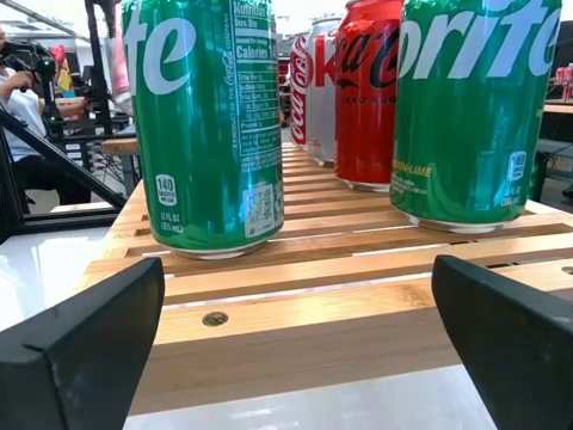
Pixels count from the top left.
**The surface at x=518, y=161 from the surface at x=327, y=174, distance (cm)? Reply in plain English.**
The distance is about 16.9 cm.

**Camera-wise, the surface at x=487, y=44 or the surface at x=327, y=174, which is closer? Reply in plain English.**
The surface at x=487, y=44, by the look of it.

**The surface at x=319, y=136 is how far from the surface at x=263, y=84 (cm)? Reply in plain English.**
That's roughly 21.5 cm.

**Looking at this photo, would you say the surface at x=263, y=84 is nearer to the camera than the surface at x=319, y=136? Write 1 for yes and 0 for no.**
1

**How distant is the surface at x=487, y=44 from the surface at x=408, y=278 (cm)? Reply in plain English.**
10.2 cm or so.

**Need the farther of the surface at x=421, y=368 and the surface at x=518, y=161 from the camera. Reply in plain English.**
The surface at x=518, y=161 is more distant.

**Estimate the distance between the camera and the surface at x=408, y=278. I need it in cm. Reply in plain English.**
Around 16.3 cm.

